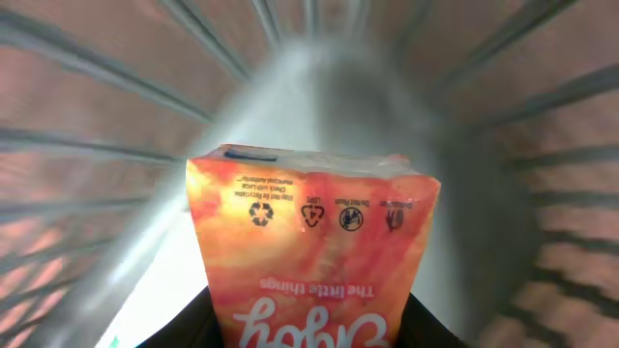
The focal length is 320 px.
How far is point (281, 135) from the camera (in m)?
0.23
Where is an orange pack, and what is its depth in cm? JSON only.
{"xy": [312, 218], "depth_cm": 5.9}
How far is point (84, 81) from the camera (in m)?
0.11
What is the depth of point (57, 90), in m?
0.11
